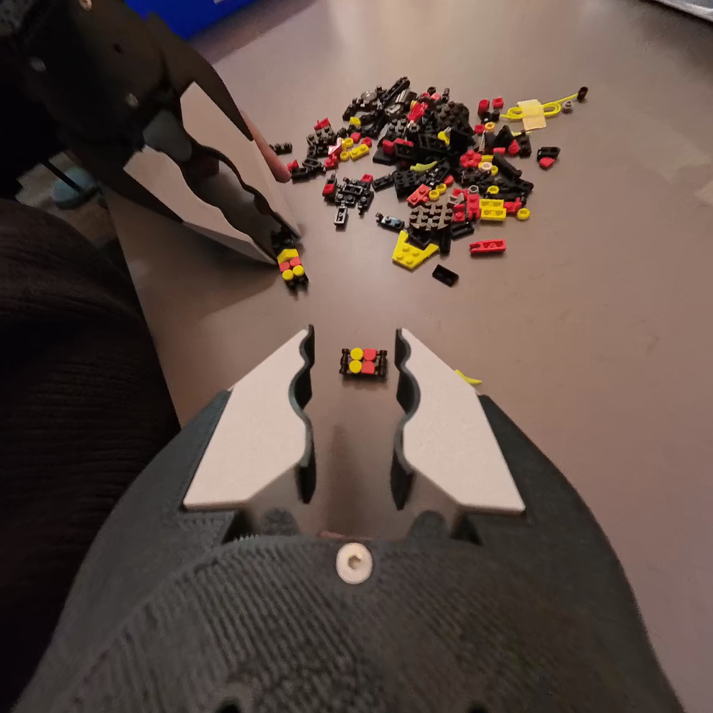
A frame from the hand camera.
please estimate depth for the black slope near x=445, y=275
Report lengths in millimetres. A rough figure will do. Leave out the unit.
205

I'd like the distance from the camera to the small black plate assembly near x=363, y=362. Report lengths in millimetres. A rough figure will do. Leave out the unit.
189

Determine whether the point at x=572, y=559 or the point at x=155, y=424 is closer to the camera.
point at x=572, y=559

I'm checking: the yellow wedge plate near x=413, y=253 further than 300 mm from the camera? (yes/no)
no

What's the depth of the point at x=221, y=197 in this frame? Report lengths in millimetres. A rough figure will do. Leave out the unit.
266

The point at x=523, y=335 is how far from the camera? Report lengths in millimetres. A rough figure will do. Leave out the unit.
183

